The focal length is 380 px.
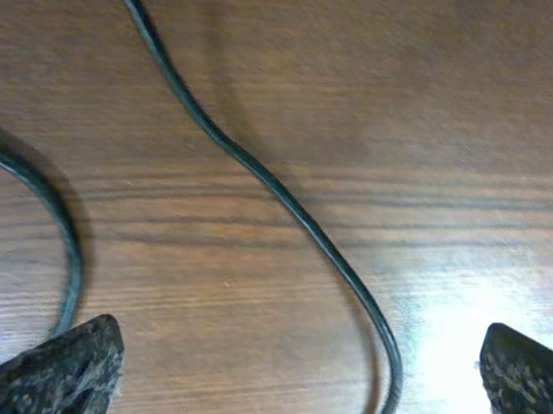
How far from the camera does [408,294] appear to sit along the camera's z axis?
0.178 metres

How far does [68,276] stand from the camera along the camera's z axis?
16.3cm

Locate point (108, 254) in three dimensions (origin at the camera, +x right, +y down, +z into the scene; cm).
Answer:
(-7.0, 2.0, 16.3)

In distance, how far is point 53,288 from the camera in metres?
0.163

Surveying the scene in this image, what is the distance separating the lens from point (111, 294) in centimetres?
16.6

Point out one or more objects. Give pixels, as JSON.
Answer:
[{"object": "cable", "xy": [292, 205]}]

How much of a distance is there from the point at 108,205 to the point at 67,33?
0.068 metres

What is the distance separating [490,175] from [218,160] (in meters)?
0.129

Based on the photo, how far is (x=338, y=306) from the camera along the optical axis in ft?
0.576

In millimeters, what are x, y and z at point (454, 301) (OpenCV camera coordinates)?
(90, 48, 181)

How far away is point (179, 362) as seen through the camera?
0.172 meters

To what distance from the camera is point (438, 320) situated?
0.595 feet

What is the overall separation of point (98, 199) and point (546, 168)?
20.9 centimetres

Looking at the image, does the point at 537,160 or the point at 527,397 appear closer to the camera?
the point at 527,397

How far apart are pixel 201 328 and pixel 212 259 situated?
3.2cm

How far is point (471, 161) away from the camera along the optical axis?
0.172 m

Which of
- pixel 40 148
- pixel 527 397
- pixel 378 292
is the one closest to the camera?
pixel 527 397

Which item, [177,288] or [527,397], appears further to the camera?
[177,288]
